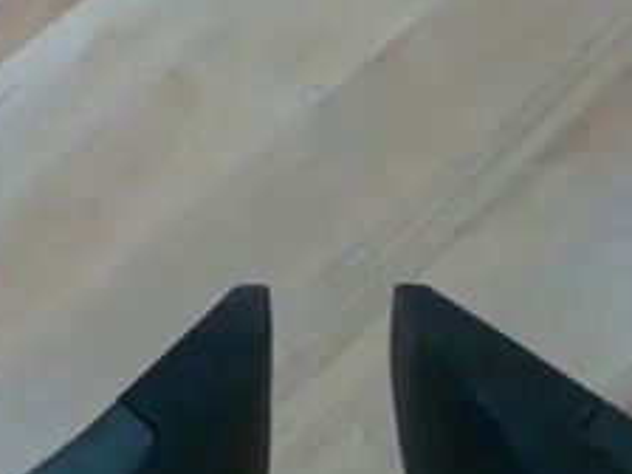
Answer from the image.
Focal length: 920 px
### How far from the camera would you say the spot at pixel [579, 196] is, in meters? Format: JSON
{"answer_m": 0.318}

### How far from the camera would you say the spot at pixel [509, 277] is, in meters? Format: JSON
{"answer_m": 0.311}

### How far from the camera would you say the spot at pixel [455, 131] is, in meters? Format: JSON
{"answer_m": 0.322}

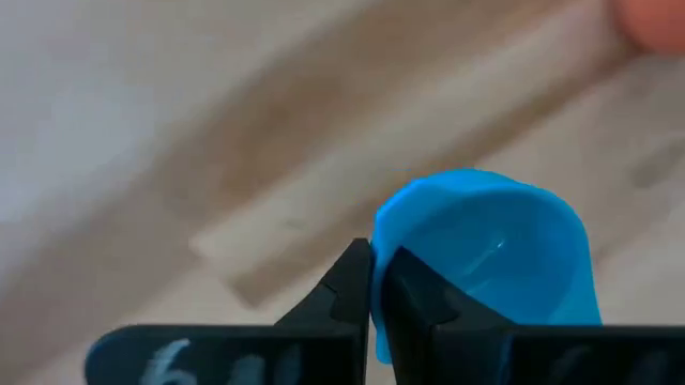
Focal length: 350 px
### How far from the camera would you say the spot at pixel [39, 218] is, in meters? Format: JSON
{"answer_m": 0.129}

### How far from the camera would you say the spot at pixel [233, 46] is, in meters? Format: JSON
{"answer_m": 0.128}

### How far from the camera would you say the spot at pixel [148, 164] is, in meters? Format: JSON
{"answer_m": 0.133}

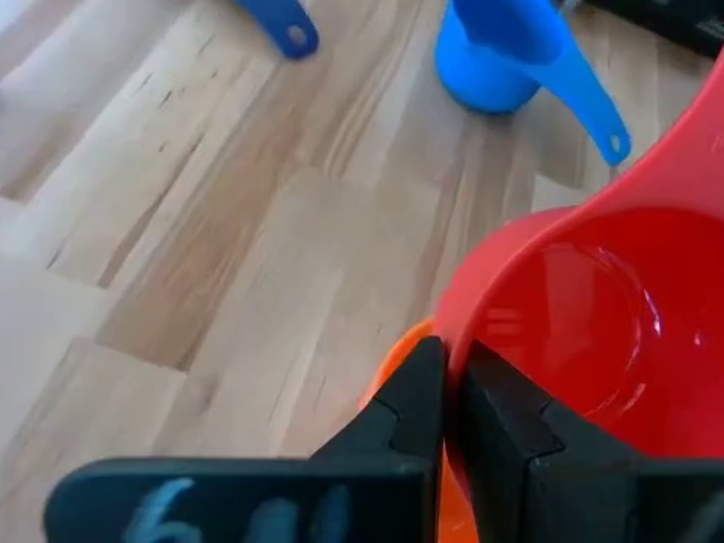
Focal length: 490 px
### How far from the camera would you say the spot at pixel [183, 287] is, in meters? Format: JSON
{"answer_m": 0.217}

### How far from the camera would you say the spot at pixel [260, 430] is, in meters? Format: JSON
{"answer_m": 0.197}

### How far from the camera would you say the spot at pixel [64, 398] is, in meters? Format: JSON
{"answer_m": 0.189}

